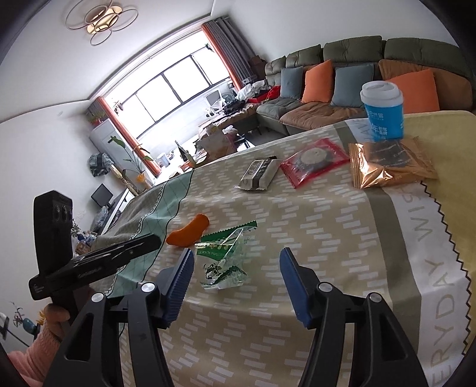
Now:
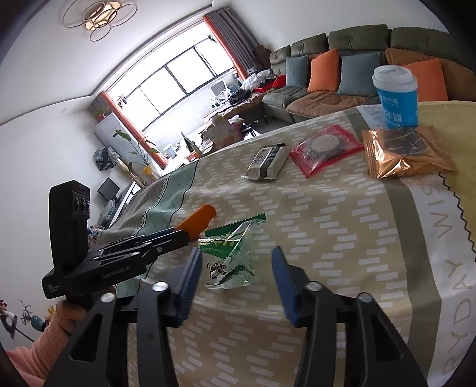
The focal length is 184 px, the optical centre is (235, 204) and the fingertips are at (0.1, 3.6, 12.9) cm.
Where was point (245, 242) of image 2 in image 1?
[238, 246]
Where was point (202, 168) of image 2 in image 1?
[197, 178]
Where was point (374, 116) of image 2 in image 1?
[362, 129]
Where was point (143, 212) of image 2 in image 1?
[139, 219]
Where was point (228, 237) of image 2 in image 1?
[223, 242]
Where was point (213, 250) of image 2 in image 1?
[209, 253]
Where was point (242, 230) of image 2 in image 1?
[235, 235]
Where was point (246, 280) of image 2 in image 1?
[239, 280]
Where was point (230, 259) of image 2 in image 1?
[224, 261]
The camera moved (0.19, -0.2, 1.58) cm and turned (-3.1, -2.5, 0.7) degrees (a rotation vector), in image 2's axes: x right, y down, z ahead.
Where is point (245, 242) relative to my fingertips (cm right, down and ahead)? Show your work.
Same point in image 1: (238, 246)
Lens distortion: small
Corrected for the turn = (238, 246) rotated by (3.1, 2.5, -0.7) degrees = (246, 236)
Parallax in y = 236 - 242 = -6 px, too small to triangulate
Estimated depth ~ 13.7 cm
Right of the camera = (x - centre x) * depth / focal length = (245 - 235) * 13.7 / 184 = 0.7 cm
Down from the camera = (y - centre y) * depth / focal length = (242 - 204) * 13.7 / 184 = 2.8 cm
Offset = (right, down, depth) - fingertips = (0.7, 2.8, 13.7) - (0.1, 3.6, 12.9) = (0.6, -0.8, 0.8) cm
Between the fingers? maybe
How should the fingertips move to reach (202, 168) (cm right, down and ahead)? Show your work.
Same point in image 1: (197, 178)
Lens distortion: small
Corrected for the turn = (197, 178) rotated by (3.1, 2.5, -0.7) degrees = (205, 168)
Parallax in x = 205 - 202 = 3 px, too small to triangulate
Estimated depth ~ 32.0 cm
Right of the camera ~ -5.9 cm
Down from the camera ~ -6.5 cm
Offset = (right, down, depth) - fingertips = (-5.9, -6.5, 32.0) - (0.1, 3.6, 12.9) = (-6.0, -10.1, 19.1) cm
Between the fingers? no
